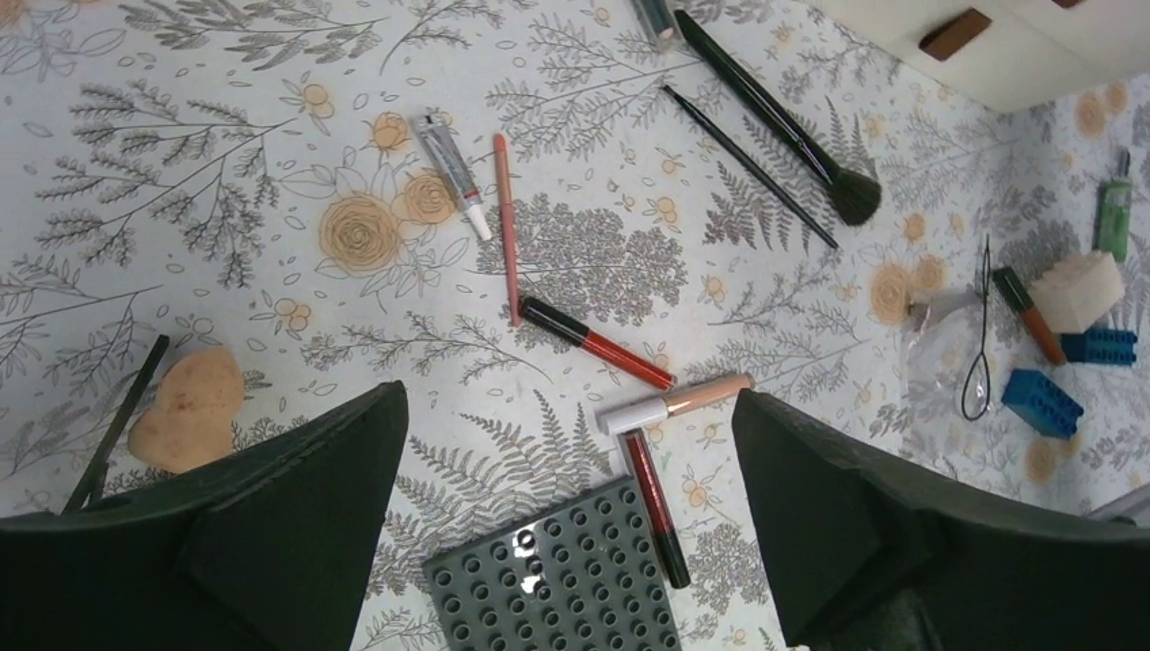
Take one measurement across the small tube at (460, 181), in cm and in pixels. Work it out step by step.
Actual span ≈ 7.2 cm
Endpoints: (425, 115), (490, 237)
Span in the image = √((490 − 425)² + (237 − 115)²) = 138 px
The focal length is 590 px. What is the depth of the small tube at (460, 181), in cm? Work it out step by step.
Distance from the camera = focal length × actual span / span in the image = 590 × 7.2 / 138 = 30.8 cm
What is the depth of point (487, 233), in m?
0.31
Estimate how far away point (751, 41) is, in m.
0.38
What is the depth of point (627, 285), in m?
0.35
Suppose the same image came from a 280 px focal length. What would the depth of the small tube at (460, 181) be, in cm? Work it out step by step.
Distance from the camera = focal length × actual span / span in the image = 280 × 7.2 / 138 = 14.6 cm
